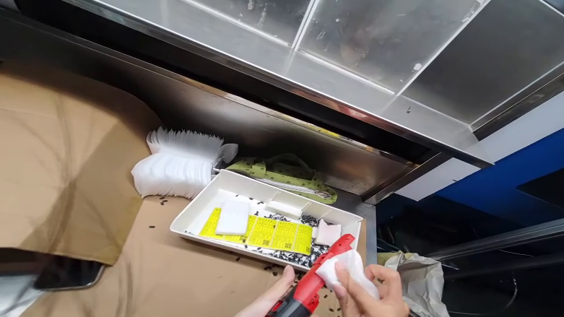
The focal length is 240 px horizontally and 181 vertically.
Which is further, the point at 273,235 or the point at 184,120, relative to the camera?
the point at 184,120

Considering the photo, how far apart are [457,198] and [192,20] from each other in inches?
35.17

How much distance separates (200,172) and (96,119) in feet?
0.699

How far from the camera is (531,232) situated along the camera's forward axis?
0.563 metres

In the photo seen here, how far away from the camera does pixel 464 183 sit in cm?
61.2

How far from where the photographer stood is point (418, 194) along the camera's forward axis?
68.5 cm

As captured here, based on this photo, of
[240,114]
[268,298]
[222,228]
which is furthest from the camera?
[240,114]

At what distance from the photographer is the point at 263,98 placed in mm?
605

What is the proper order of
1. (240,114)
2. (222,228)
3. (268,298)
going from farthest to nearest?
(240,114) → (222,228) → (268,298)

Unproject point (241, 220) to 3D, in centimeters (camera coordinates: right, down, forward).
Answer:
(-8.9, 19.0, 55.3)

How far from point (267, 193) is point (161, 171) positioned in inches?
9.69

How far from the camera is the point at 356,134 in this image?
1.869 feet

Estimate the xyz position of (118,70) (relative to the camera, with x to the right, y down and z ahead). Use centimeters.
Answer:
(-34.7, -24.8, 61.0)

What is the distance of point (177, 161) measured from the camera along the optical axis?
0.559 metres

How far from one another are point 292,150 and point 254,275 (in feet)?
1.381

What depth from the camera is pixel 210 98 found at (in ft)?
1.969

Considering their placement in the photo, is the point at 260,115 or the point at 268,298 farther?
the point at 260,115

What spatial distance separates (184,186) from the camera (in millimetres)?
539

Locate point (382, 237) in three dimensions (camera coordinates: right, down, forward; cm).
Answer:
(63.9, 66.7, 137.3)

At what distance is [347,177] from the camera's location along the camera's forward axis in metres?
0.716

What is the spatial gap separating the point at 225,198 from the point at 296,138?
26.6 cm

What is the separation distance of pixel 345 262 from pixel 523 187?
0.716m
